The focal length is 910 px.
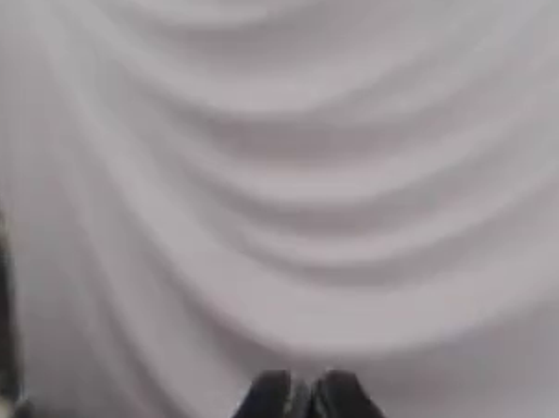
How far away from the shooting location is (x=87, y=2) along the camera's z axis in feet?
6.13

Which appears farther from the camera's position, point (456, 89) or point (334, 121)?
point (334, 121)

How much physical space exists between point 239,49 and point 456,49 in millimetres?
453

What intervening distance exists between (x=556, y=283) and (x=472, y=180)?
0.628 ft

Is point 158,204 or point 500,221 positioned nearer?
point 500,221

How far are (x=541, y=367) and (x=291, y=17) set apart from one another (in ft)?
2.29

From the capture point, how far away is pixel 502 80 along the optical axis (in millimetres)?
1268

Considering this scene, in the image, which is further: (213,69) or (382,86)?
(213,69)

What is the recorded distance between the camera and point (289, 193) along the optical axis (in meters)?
1.56

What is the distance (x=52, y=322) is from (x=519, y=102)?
4.111 feet

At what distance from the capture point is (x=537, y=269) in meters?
1.24

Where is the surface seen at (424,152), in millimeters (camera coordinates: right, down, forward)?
(218, -85, 1367)

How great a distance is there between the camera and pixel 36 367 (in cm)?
217.6

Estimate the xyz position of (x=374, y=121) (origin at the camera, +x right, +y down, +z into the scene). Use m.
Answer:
(0.149, -0.137, 1.423)

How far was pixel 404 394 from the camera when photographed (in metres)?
1.42

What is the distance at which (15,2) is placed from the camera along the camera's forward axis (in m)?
1.92

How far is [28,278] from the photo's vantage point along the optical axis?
209.9cm

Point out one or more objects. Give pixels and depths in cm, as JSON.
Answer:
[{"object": "white curtain", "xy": [502, 193], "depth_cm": 127.8}]
